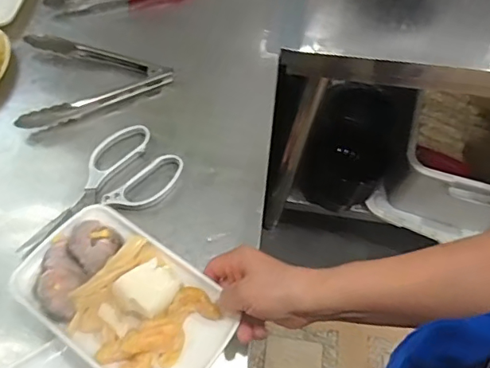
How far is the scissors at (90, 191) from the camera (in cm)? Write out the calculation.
Edges: (141, 124), (22, 257)
Real size parallel to the image plane ≈ 21.1 cm
Size in pixels = √((141 − 22)² + (257 − 124)²) = 178 px
Focal length ≈ 490 px
Depth = focal length × real size ÷ size in pixels = 490 × 21.1 ÷ 178 = 58.1 cm
